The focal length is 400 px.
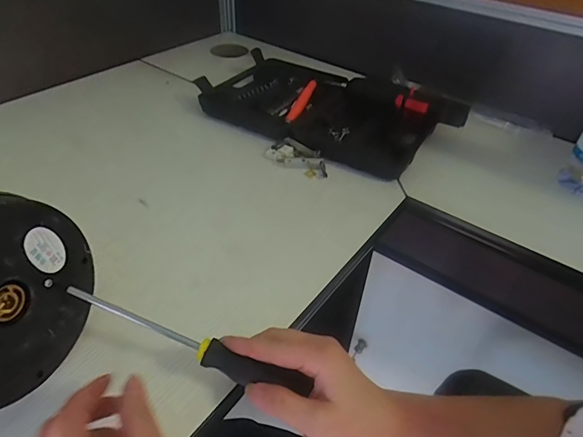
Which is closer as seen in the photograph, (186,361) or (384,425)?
(384,425)

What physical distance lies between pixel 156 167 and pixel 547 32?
0.611 meters

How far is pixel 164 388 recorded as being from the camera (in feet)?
1.033

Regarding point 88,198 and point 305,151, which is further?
point 88,198

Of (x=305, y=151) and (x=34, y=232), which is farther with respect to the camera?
(x=305, y=151)

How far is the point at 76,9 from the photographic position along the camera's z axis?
0.626 m

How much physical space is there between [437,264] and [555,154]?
26.1cm

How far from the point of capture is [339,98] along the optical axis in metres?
0.649

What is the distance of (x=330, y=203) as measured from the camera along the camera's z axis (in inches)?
21.18

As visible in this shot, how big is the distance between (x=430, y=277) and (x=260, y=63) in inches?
18.84

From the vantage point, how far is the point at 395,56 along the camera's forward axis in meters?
0.704

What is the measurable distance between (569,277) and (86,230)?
2.209 feet

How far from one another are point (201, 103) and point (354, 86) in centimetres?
24.5

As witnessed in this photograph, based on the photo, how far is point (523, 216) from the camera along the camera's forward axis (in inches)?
20.47

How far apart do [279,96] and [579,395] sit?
1.932 ft

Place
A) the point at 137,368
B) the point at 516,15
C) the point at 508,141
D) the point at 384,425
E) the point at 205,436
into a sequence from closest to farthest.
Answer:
the point at 384,425 → the point at 137,368 → the point at 205,436 → the point at 516,15 → the point at 508,141

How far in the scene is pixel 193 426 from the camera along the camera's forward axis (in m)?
0.295

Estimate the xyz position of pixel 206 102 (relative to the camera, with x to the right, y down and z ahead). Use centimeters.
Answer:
(-13.1, -18.0, 62.5)

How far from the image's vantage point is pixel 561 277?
1.428 feet

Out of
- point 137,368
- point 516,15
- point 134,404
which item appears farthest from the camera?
point 516,15

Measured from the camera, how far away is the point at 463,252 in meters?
0.506

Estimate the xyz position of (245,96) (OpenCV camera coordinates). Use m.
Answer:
(-0.070, -0.187, 0.621)

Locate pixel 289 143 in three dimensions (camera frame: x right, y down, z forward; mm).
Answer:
(-3, -106, 570)
